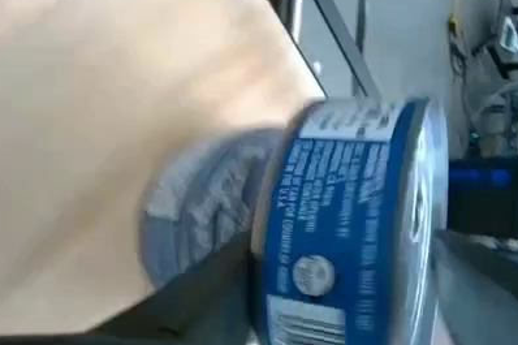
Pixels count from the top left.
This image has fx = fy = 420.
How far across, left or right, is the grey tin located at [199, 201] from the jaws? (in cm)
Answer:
left by 4.8
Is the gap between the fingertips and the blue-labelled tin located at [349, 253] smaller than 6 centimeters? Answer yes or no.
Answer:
Yes.
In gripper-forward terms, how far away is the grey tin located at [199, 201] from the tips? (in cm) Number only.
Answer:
3.3
